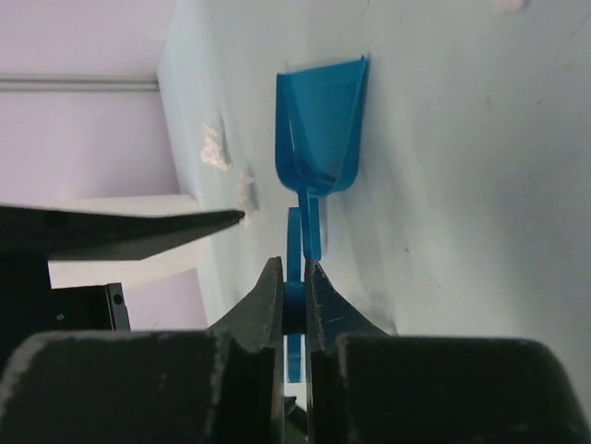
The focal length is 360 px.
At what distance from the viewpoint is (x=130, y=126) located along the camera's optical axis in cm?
91.1

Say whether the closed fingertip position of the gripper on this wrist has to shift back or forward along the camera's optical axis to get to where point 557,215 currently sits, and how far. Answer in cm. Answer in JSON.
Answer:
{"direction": "forward", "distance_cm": 2.9}

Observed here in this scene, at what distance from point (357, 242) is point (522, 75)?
7.04 inches

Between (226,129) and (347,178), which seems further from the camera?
(226,129)

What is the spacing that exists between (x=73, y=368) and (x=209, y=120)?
0.629m

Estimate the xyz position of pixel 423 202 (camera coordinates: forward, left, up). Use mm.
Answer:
(250, -86, 15)

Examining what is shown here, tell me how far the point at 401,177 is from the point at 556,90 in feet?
0.361

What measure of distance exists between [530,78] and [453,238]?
0.100 metres

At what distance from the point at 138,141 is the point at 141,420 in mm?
999

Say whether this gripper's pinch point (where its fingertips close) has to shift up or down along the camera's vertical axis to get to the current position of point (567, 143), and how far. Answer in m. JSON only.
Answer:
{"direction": "up", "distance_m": 0.055}

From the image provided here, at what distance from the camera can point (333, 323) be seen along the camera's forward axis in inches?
3.20

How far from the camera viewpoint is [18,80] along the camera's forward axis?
2.571ft

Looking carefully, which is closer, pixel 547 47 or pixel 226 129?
pixel 547 47

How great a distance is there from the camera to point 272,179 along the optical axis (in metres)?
0.445

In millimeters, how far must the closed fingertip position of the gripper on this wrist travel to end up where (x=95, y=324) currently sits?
120

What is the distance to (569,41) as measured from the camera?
0.531 ft

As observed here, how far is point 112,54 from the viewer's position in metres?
0.776

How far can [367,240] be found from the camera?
31.0cm

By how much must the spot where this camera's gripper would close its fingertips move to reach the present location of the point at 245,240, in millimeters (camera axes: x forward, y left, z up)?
(419, 84, -9)

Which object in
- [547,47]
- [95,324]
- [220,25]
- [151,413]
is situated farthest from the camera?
[220,25]

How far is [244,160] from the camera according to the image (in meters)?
0.515

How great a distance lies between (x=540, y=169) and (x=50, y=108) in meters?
0.982

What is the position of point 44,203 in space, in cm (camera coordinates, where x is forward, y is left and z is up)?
(80.5, 57.4, 4.6)

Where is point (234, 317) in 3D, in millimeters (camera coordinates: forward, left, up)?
(86, 16, -22)

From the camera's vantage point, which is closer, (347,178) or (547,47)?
(547,47)

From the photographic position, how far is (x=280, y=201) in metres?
0.438

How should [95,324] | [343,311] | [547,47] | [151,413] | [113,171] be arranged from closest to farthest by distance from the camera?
[151,413], [343,311], [547,47], [95,324], [113,171]
